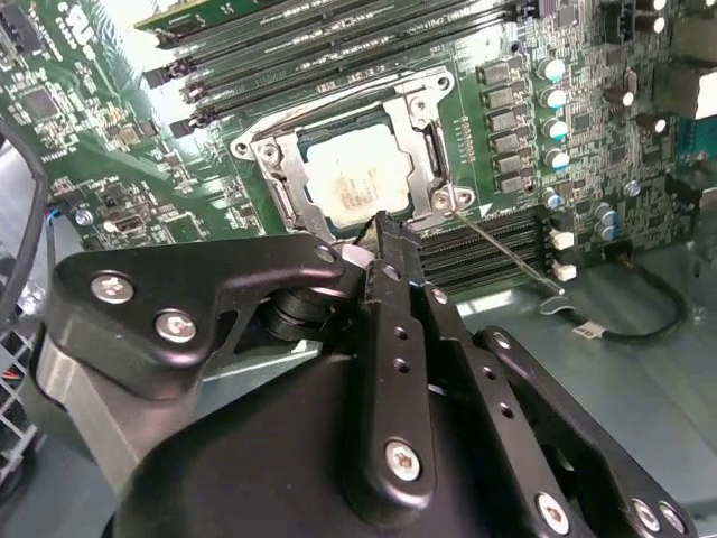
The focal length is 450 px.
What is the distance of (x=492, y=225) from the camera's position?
0.737 feet

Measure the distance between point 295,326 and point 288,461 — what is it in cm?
4.8

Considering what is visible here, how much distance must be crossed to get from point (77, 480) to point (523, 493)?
25.0cm

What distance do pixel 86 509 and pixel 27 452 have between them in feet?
0.224

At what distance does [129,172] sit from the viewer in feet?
0.676

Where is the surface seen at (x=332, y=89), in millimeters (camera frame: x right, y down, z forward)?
(-10, -76, 189)

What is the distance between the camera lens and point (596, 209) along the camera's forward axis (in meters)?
0.226

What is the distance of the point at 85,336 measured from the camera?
0.211ft

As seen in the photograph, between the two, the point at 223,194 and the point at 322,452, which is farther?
the point at 223,194

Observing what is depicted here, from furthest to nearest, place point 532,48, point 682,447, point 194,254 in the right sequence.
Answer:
point 532,48 > point 682,447 > point 194,254

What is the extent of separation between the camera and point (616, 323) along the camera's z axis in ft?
0.693

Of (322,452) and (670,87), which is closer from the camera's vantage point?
(322,452)

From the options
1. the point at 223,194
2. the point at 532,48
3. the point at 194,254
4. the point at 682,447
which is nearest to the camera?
the point at 194,254

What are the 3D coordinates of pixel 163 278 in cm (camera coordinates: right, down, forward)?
(-3.3, 0.2, 7.7)

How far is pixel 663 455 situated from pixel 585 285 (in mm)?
99

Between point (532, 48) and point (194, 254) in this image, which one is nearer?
point (194, 254)

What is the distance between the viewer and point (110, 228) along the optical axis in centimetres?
20.8

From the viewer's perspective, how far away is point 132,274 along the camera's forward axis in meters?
0.074

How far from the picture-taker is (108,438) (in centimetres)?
6.3

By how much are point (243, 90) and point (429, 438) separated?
0.548ft

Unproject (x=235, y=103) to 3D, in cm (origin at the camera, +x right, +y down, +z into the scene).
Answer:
(-5.2, -7.0, 19.0)

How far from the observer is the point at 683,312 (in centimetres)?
20.0

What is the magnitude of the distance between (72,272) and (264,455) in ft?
0.132
